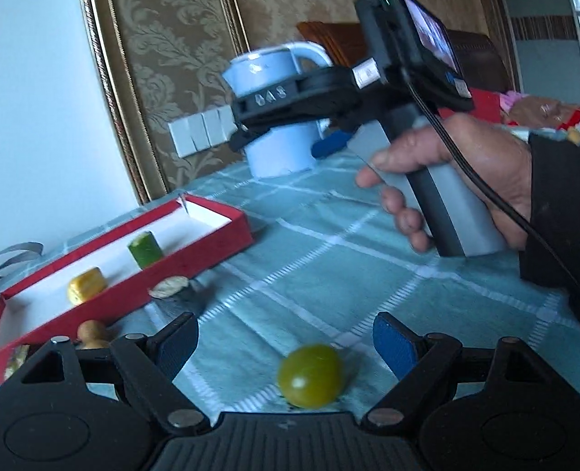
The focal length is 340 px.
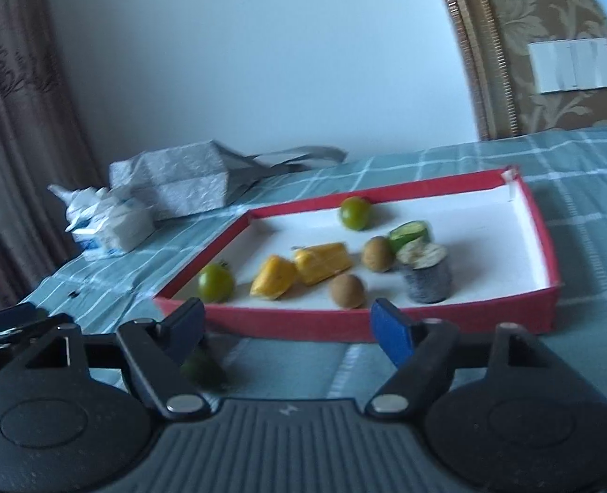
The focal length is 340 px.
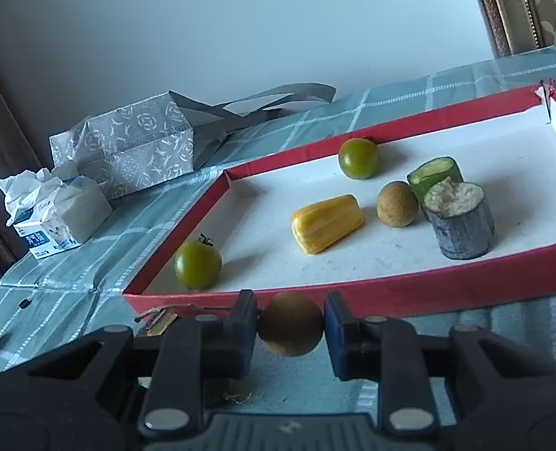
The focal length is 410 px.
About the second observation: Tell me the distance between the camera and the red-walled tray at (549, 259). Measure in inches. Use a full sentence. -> The red-walled tray at (549, 259) sits 7.0 inches from the camera.
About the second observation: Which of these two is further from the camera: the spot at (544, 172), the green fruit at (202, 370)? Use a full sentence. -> Out of the spot at (544, 172) and the green fruit at (202, 370), the one further from the camera is the spot at (544, 172).
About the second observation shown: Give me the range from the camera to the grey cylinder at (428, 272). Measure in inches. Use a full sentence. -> The camera sees the grey cylinder at (428, 272) at a depth of 8.7 inches.
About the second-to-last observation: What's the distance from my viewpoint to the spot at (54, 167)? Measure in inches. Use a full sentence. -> Along the camera's viewing axis, the spot at (54, 167) is 35.9 inches out.
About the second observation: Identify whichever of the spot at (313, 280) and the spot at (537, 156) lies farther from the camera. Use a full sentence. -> When the spot at (313, 280) and the spot at (537, 156) are compared by camera distance, the farther is the spot at (537, 156).
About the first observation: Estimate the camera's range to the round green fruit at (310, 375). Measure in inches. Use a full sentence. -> The range from the camera to the round green fruit at (310, 375) is 5.9 inches.
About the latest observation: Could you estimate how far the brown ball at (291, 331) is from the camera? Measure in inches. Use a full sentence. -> The brown ball at (291, 331) lies at roughly 4.9 inches from the camera.
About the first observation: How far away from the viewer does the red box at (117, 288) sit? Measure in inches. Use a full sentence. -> The depth of the red box at (117, 288) is 10.7 inches.
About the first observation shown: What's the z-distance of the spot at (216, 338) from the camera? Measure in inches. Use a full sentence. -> The camera's distance to the spot at (216, 338) comes out to 9.2 inches.
